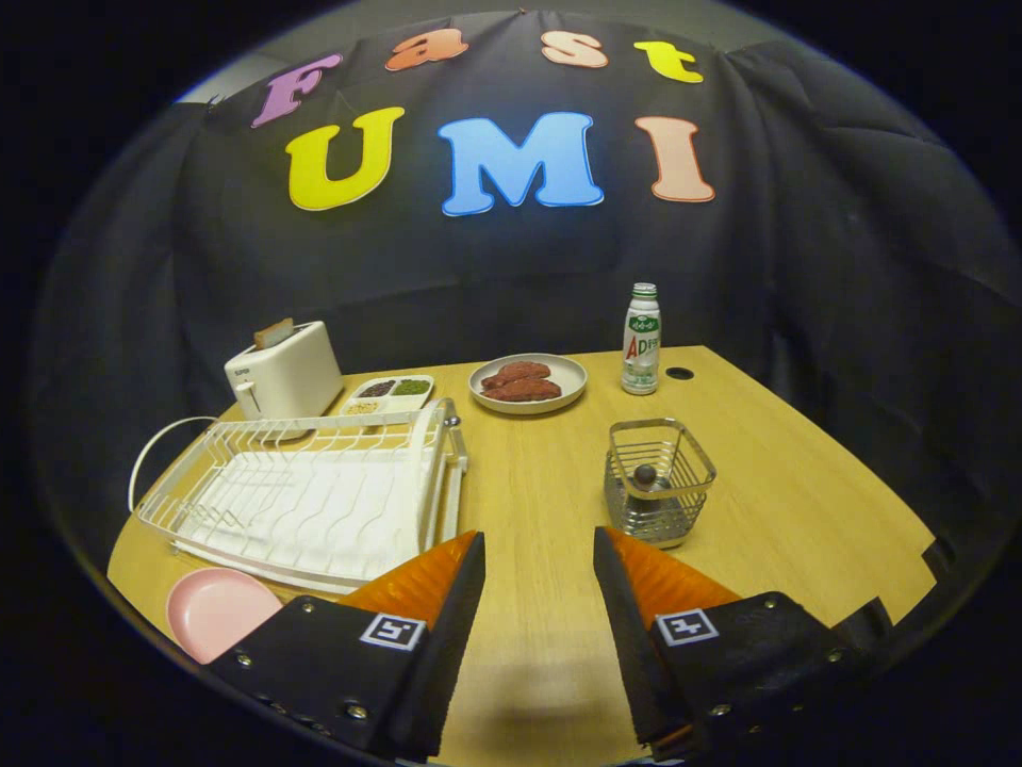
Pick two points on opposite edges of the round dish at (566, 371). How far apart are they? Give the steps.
Actual size: about 20.9 cm
Opposite edges: (470, 389), (586, 378)
Apparent size = sqrt((586 - 470)^2 + (389 - 378)^2) = 117 px
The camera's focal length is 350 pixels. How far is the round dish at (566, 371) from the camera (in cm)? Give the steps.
Distance from the camera = focal length * actual size / apparent size = 350 * 20.9 / 117 = 62.5 cm
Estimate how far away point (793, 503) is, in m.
0.294
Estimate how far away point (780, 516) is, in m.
0.282
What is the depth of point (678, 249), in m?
0.715
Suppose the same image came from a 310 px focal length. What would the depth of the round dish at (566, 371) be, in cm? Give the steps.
Distance from the camera = focal length * actual size / apparent size = 310 * 20.9 / 117 = 55.4 cm
